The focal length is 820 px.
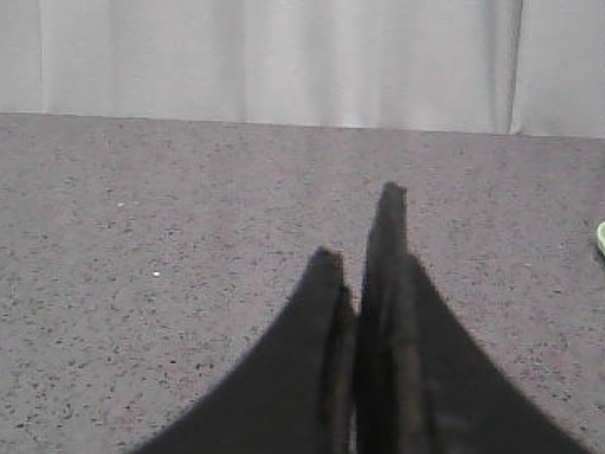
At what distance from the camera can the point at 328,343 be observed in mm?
96

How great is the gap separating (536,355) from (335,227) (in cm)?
18.5

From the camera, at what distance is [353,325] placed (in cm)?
11.9

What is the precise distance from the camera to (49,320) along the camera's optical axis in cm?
49.2

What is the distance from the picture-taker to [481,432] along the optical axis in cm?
7.5

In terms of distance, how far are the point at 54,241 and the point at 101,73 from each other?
0.242 metres

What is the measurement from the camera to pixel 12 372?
45.1 centimetres

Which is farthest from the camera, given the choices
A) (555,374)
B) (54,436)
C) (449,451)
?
(555,374)

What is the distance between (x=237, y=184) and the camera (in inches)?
26.17

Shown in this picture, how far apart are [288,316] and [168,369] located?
1.200ft

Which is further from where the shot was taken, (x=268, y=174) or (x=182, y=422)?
(x=268, y=174)

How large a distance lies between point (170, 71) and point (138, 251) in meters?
0.254

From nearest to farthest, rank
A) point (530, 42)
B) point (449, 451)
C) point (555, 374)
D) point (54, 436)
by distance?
point (449, 451) → point (54, 436) → point (555, 374) → point (530, 42)

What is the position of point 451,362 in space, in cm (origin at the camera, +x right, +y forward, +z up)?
(1.6, 8.9, -1.4)

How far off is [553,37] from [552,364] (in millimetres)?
389

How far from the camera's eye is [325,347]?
0.312ft

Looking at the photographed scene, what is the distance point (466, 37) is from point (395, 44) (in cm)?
6.7

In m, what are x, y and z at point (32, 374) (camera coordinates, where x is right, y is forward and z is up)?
(-0.136, 0.450, -0.073)

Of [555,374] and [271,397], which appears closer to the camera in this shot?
[271,397]

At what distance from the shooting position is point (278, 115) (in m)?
0.788

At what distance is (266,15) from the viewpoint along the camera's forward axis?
740mm

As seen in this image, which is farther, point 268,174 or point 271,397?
point 268,174

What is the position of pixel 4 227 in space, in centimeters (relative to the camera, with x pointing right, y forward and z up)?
(-20.1, 58.6, 0.1)
